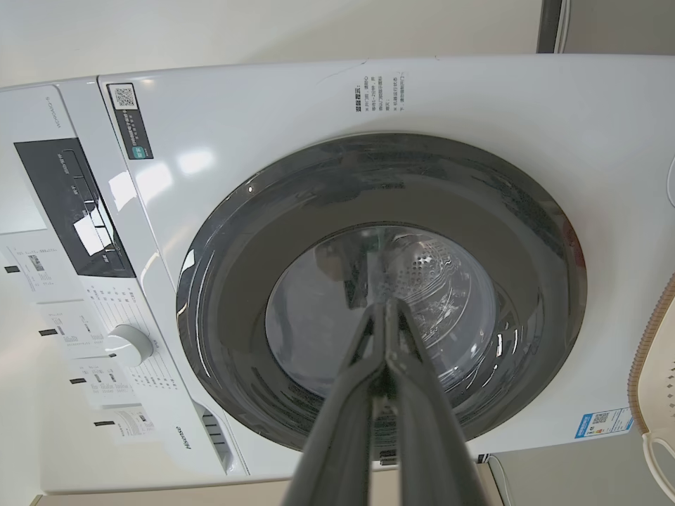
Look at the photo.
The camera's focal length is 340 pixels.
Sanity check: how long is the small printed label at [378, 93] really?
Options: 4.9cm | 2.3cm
4.9cm
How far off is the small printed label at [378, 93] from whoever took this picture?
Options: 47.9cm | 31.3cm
31.3cm
